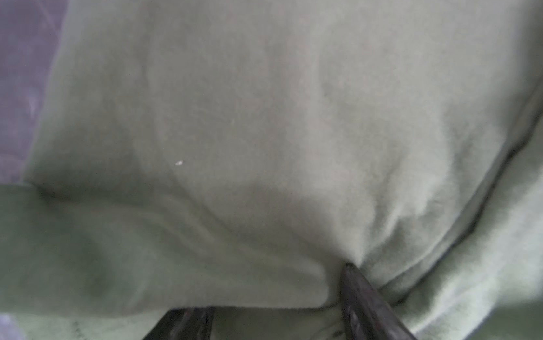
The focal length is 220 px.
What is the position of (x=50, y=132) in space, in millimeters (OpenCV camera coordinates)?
(-76, -12, 77)

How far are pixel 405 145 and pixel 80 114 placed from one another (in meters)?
0.116

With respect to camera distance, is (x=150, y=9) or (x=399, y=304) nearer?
(x=150, y=9)

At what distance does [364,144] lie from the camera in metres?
0.080

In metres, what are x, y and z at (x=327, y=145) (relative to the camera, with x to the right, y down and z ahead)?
(0.021, -0.009, 0.080)

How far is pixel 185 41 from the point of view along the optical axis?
0.074 metres

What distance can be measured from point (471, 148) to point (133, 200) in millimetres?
127

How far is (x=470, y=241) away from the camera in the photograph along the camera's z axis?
0.281ft

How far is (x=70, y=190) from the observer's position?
0.265 ft

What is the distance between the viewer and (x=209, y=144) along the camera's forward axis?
0.262 ft

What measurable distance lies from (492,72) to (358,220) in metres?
0.069

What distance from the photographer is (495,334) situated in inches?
3.74

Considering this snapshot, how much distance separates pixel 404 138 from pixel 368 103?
0.018 m

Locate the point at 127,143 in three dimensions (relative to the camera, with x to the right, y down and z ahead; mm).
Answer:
(-51, -9, 79)

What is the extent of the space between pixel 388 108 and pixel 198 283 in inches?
3.54

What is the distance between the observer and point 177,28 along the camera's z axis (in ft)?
0.242

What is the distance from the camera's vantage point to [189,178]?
0.081m

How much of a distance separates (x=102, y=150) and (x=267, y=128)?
0.059 meters

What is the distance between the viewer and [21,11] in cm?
7.5
